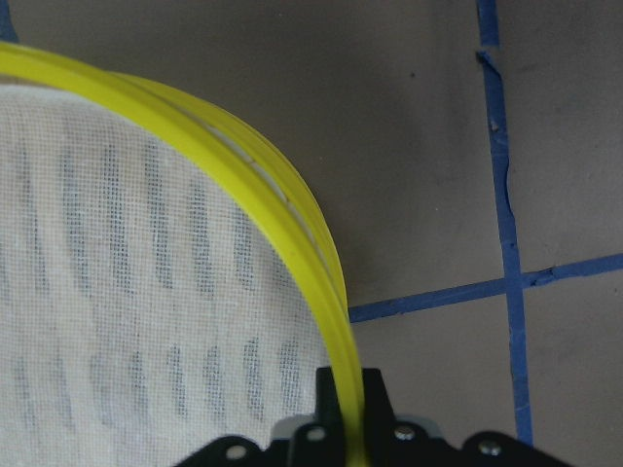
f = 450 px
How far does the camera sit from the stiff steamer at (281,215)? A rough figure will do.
The camera is 12 centimeters from the stiff steamer at (281,215).
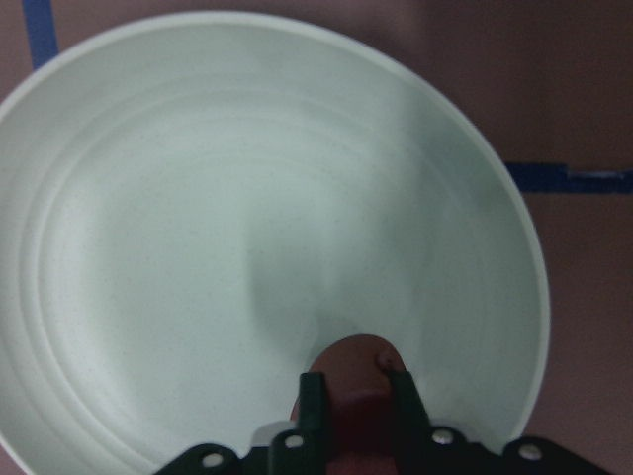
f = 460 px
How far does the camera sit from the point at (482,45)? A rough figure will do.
The camera is 14 centimeters from the point at (482,45).
